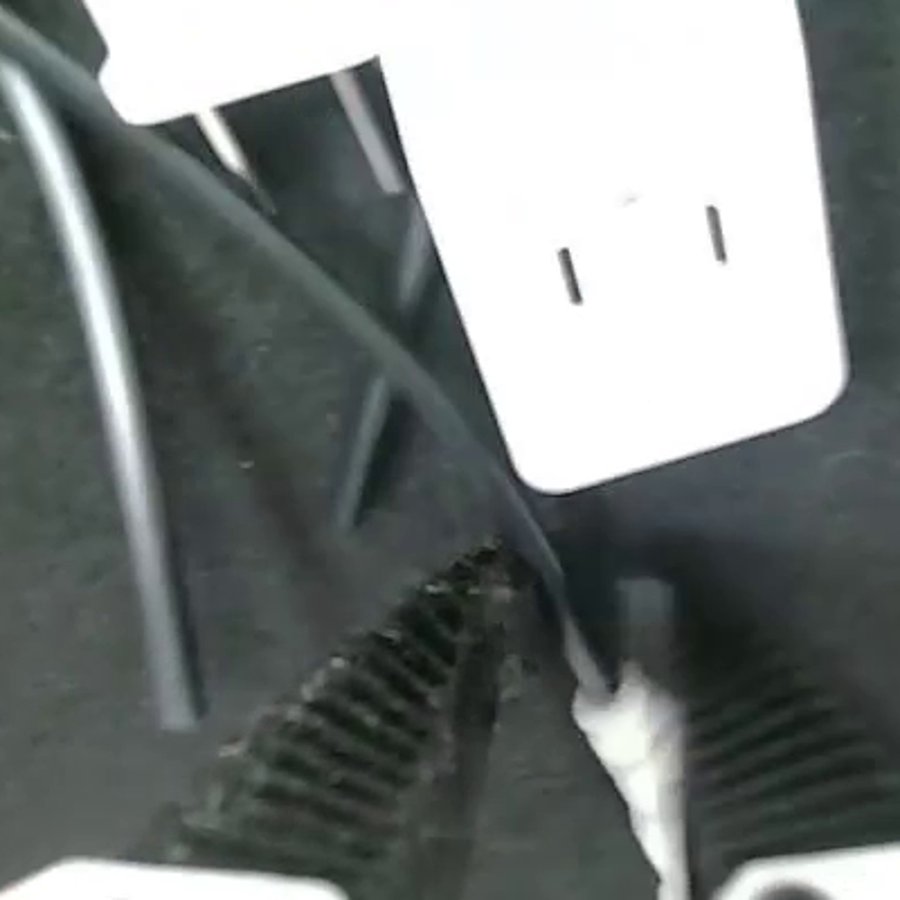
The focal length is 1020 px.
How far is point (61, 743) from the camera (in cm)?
13.4
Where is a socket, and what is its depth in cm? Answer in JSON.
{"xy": [615, 239], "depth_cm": 8.3}
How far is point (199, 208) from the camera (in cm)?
10.1
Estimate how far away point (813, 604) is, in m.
0.124
